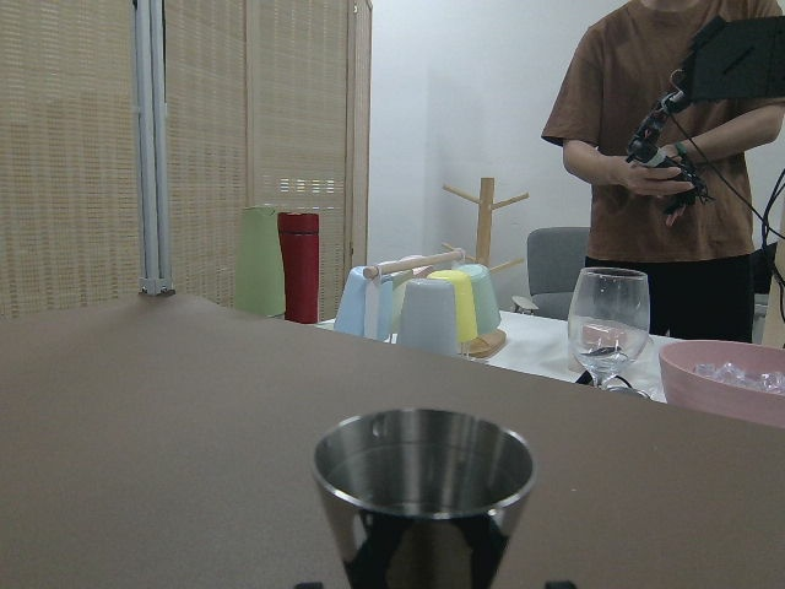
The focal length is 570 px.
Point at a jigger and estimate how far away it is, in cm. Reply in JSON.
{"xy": [423, 487], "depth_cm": 22.0}
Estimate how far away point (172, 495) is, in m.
0.313
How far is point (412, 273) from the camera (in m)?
0.768
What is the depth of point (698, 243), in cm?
128.0
